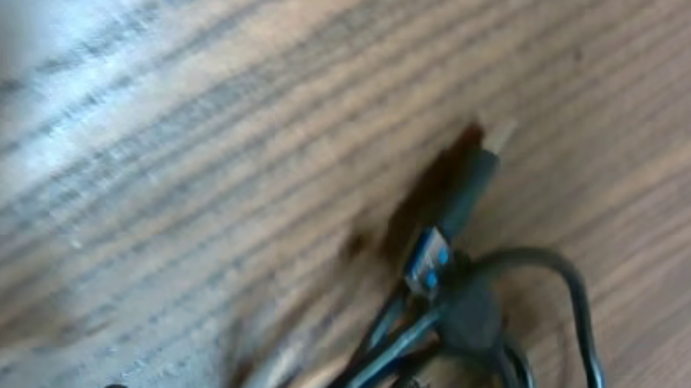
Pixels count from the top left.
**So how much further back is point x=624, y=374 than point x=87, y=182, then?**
0.13 m

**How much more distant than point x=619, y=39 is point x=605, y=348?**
0.03 m

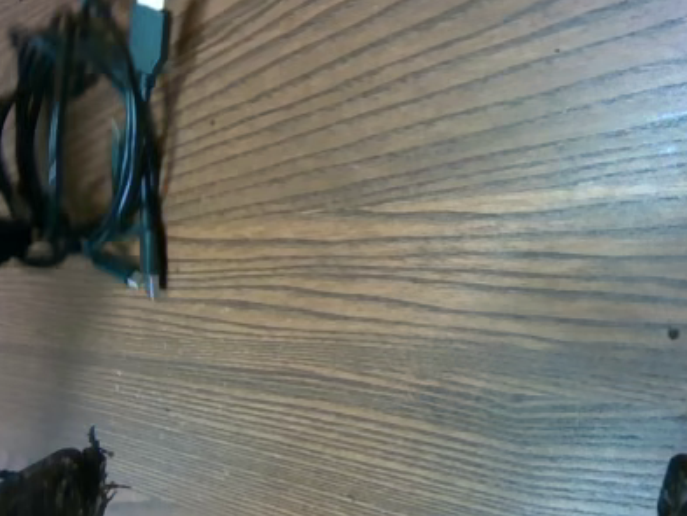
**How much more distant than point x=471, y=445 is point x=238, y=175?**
0.05 m

